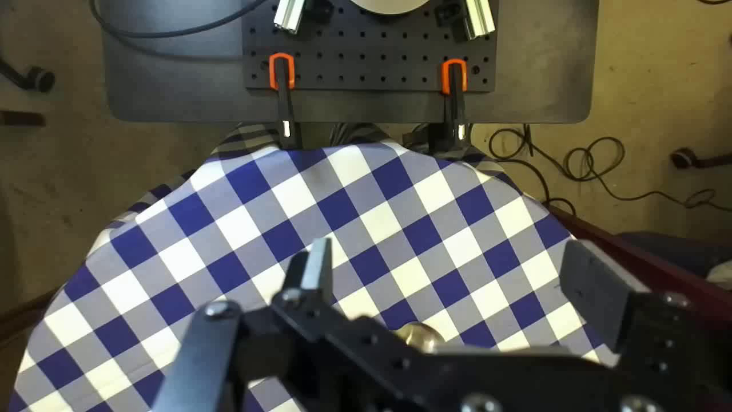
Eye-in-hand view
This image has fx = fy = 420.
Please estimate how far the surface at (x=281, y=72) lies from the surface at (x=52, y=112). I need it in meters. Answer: 1.055 m
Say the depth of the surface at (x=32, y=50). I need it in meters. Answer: Depth: 1.148 m.
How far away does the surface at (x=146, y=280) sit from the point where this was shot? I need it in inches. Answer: It's about 20.7 in away.
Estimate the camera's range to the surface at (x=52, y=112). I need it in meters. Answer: The depth is 1.177 m.
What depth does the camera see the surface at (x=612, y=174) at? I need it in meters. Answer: Approximately 1.385 m.
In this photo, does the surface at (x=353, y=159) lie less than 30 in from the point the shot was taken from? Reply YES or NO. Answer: YES.
